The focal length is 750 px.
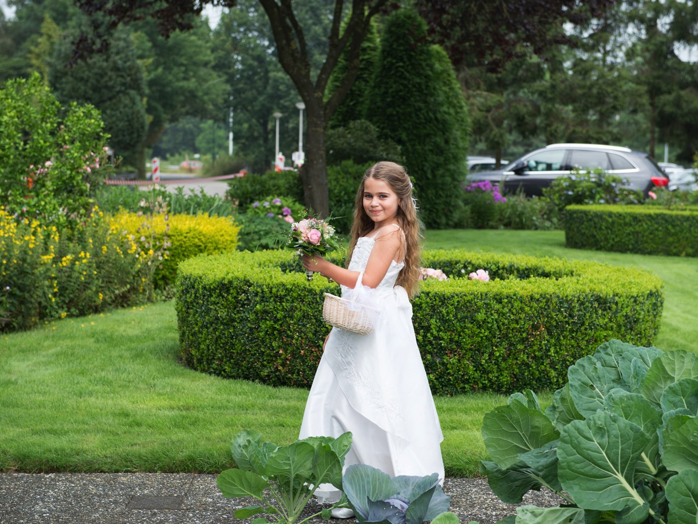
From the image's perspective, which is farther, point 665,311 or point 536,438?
point 665,311

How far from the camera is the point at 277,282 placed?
195 inches

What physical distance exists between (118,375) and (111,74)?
30.9 meters

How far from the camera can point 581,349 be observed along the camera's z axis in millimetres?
4935

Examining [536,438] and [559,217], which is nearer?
[536,438]

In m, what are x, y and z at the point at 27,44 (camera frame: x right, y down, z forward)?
(-18.96, -12.81, 44.45)

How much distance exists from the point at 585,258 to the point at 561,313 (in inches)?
238

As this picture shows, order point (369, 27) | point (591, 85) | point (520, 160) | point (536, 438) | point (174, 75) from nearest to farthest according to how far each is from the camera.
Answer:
point (536, 438) < point (369, 27) < point (520, 160) < point (591, 85) < point (174, 75)

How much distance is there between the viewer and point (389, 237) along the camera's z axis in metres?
3.25

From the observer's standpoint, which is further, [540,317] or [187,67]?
[187,67]

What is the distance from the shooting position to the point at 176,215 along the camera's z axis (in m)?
9.36

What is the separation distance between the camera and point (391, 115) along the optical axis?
13854 mm

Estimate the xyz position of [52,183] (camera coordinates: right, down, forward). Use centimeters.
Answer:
(-305, -80, 776)

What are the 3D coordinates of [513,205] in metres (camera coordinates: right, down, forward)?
(3.27, -1.12, 14.79)

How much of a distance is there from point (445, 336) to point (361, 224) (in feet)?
4.88

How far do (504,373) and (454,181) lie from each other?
9.66m

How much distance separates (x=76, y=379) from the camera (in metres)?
5.22

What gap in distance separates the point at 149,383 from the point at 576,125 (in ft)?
86.4

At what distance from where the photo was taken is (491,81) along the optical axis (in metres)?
29.0

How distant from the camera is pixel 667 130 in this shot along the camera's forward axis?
30.1 m

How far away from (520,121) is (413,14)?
16.5 m

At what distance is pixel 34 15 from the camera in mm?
51307

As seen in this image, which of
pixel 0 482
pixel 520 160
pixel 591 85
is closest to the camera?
pixel 0 482
